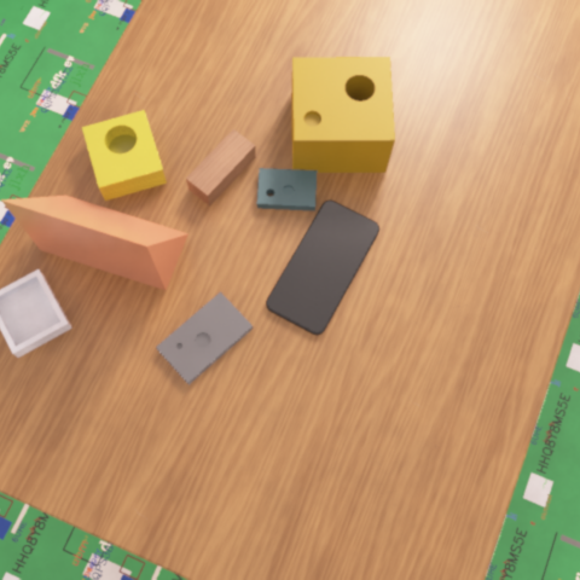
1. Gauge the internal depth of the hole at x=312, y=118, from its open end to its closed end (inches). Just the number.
0.3
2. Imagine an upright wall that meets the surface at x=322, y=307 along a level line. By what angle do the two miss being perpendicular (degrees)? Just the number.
0
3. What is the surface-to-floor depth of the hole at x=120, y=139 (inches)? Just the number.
0.9
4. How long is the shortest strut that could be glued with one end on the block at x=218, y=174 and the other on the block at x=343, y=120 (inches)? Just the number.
1.7
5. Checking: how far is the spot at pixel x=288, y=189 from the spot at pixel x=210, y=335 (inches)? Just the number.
7.6
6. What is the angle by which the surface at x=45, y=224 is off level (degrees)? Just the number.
90
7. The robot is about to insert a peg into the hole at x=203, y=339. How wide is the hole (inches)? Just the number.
0.7
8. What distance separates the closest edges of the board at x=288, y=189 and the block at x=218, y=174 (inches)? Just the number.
0.6
